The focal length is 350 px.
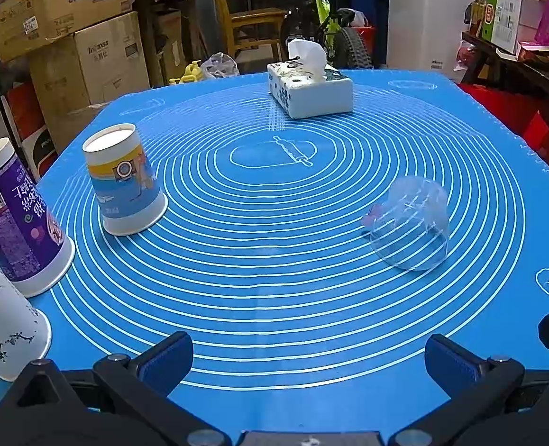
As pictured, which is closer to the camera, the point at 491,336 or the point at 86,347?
the point at 491,336

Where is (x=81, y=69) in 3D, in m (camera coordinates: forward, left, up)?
(0.884, 0.591, 0.470)

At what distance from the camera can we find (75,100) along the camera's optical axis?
953 millimetres

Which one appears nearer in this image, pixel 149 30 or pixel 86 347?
pixel 86 347

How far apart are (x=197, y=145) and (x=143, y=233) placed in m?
0.164

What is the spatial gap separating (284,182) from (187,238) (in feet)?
0.361

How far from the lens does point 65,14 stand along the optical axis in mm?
759

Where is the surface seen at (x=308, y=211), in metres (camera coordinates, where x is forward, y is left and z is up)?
(0.307, -0.030, 0.010)

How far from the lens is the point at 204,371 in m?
0.198

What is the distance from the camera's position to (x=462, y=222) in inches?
10.95

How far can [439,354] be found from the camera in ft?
0.366

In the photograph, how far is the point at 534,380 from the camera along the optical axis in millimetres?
69

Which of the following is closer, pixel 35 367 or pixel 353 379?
pixel 35 367

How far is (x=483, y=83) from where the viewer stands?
112.3 centimetres

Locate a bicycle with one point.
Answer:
[334, 22]

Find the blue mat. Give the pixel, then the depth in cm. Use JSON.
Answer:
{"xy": [292, 283], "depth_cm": 24.5}

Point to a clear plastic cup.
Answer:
[413,226]

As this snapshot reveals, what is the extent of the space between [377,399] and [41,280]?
277 millimetres

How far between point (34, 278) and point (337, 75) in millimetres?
424

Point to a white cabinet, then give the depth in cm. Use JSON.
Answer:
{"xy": [429, 13], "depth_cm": 121.3}

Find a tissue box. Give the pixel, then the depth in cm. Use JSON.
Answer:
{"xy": [311, 89], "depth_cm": 43.4}

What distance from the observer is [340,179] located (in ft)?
1.116
